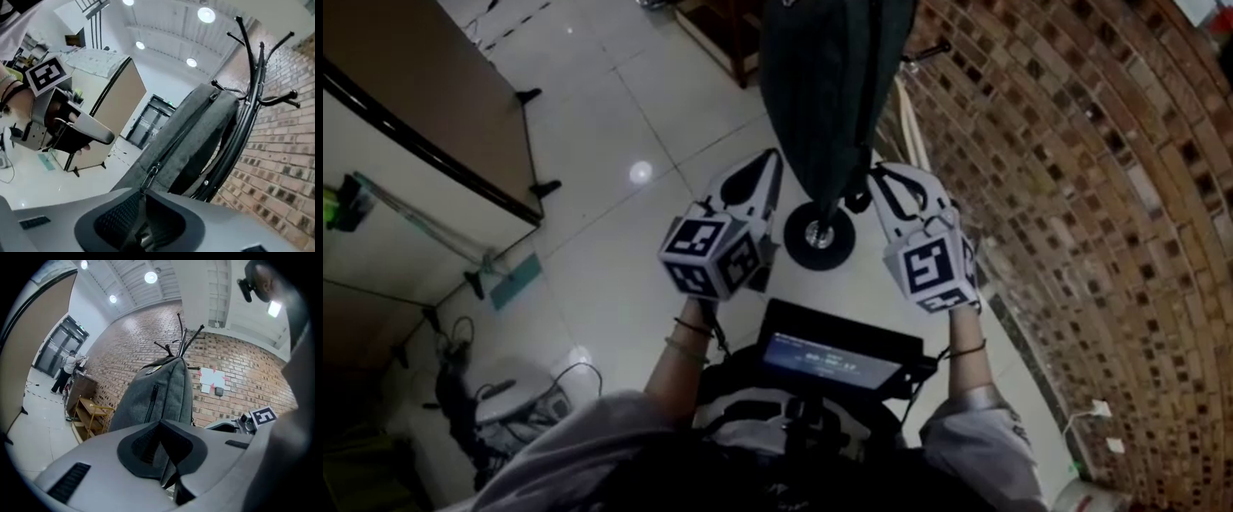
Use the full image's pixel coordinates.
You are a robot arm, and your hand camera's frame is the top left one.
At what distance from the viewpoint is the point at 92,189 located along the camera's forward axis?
111.6cm

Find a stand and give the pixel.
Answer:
(243, 123)

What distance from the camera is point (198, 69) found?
4.979m

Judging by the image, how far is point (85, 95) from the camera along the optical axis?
111.2 cm

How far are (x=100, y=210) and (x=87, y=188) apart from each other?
1575 mm

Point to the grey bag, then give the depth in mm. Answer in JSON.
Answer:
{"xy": [195, 127], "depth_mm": 150}

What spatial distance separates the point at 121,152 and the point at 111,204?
11.049 feet

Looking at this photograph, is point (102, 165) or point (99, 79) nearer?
point (99, 79)

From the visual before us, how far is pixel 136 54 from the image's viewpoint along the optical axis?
17.899 ft

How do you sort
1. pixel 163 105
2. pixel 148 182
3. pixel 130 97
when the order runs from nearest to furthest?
1. pixel 148 182
2. pixel 130 97
3. pixel 163 105

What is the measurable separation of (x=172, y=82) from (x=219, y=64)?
91.93 inches

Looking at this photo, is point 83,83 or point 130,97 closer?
point 83,83

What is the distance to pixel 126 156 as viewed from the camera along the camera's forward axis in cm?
307.7

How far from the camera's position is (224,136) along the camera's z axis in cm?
20.9

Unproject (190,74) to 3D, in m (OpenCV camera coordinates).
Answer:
(1.715, -2.678, 5.111)

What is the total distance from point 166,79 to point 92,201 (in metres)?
5.730

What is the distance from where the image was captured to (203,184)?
0.733ft

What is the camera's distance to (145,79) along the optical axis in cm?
530.4

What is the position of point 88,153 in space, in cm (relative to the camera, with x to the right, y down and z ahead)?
(-104.7, 40.0, 130.8)
